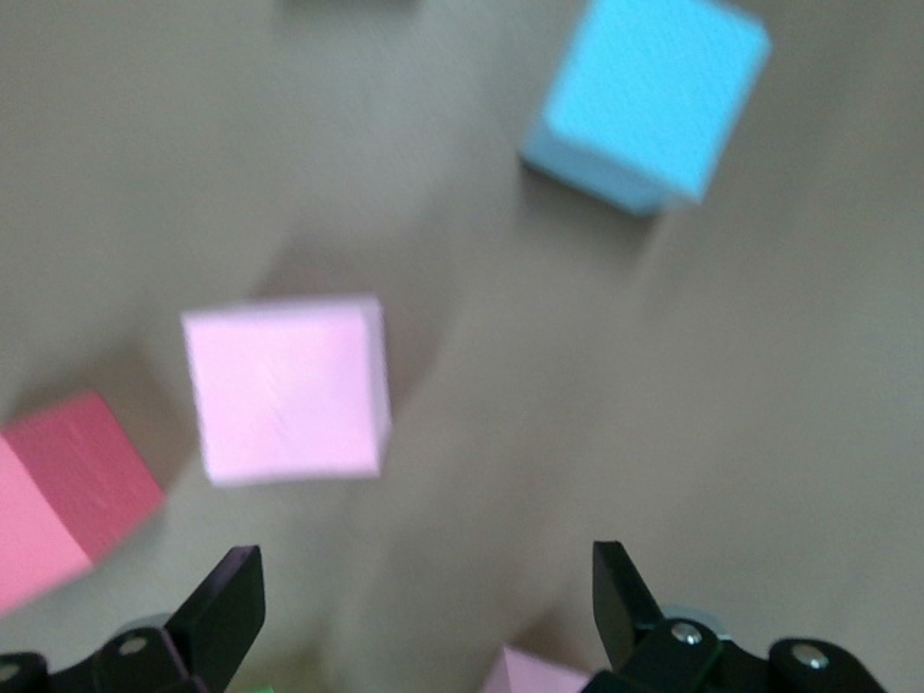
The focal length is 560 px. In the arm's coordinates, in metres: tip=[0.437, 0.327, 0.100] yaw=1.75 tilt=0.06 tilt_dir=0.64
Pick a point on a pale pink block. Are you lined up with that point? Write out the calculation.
Pale pink block: at (517, 672)
Where the gripper would land: (434, 437)
Error right in the picture ≈ 0.039 m
Error up in the picture ≈ -0.120 m
Picture right, in the arm's axes = (cos(yaw), sin(yaw)) = (cos(1.75), sin(1.75)) = (-0.178, 0.984)
Picture up, in the arm's axes = (-sin(yaw), cos(yaw)) = (-0.984, -0.178)
Move = error right × picture right + error up × picture up = 0.039 × (-0.178, 0.984) + (-0.120) × (-0.984, -0.178) = (0.111, 0.060) m
New position = tip + move = (0.437, 0.327) + (0.111, 0.060) = (0.548, 0.387) m
Distance to move = √(0.111² + 0.060²) = 0.126 m
Lined up (within 0.02 m)? 0.126 ≥ 0.02, so no
